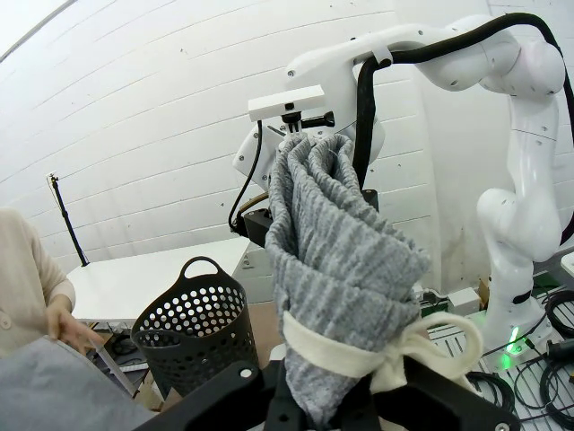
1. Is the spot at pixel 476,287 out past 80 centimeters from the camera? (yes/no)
Yes
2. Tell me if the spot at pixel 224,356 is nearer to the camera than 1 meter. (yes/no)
Yes
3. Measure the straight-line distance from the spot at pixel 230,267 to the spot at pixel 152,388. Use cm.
I'd say 112.5 centimeters.
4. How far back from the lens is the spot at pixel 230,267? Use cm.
119.5 centimeters.
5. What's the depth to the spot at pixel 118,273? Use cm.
It's 140.3 centimeters away.
